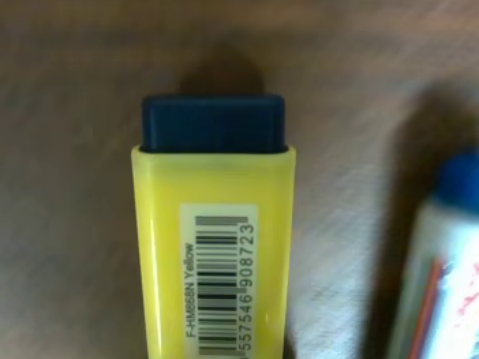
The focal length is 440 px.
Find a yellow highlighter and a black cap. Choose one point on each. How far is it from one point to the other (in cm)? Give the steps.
Yellow highlighter: pixel (213, 159), depth ≈ 6.0 cm
Black cap: pixel (194, 123), depth ≈ 6.0 cm
Offset across the image ≈ 0.5 cm
Depth offset = 6.0 - 6.0 = 0.0 cm
Distance = √(offset across the image² + depth offset²) = √(0.5² + 0.0²) = 0.5 cm
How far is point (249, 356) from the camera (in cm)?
7.0
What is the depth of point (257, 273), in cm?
6.5
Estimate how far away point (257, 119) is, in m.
0.059
